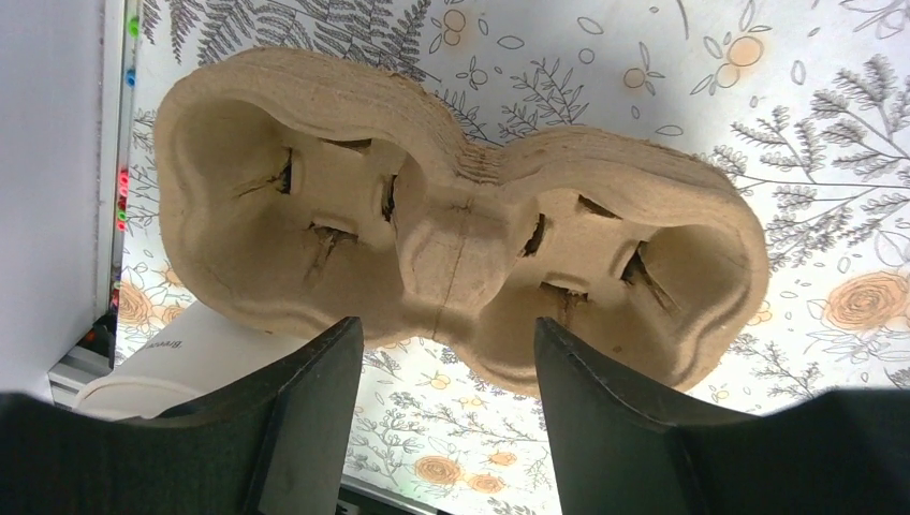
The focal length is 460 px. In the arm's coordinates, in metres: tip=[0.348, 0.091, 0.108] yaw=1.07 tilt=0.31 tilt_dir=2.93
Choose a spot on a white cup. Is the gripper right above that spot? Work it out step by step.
White cup: at (206, 351)
Where the gripper would land: (455, 291)
Gap right in the image ~ -0.100 m
Gap up in the image ~ -0.034 m
Image right, in the arm's axes = (cos(yaw), sin(yaw)) = (cos(1.07), sin(1.07)) = (0.480, 0.877)
Image up, in the arm's axes = (-sin(yaw), cos(yaw)) = (-0.877, 0.480)
Move = gap right * image right + gap up * image up = -0.100 * (0.480, 0.877) + (-0.034) * (-0.877, 0.480) = (-0.018, -0.104) m
Goal = tip + move = (0.348, 0.091) + (-0.018, -0.104) = (0.330, -0.013) m
Distance to move = sqrt((-0.018)**2 + (-0.104)**2) = 0.106 m
Lined up (within 0.02 m)? 0.106 >= 0.02, so no
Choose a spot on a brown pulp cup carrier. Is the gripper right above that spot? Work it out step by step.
Brown pulp cup carrier: at (342, 214)
Where the gripper would land: (455, 291)
Gap right in the image ~ -0.053 m
Gap up in the image ~ 0.007 m
Image right, in the arm's axes = (cos(yaw), sin(yaw)) = (cos(1.07), sin(1.07)) = (0.480, 0.877)
Image up, in the arm's axes = (-sin(yaw), cos(yaw)) = (-0.877, 0.480)
Move = gap right * image right + gap up * image up = -0.053 * (0.480, 0.877) + 0.007 * (-0.877, 0.480) = (-0.032, -0.043) m
Goal = tip + move = (0.348, 0.091) + (-0.032, -0.043) = (0.316, 0.048) m
Distance to move = sqrt((-0.032)**2 + (-0.043)**2) = 0.054 m
Lined up (within 0.02 m)? 0.054 >= 0.02, so no
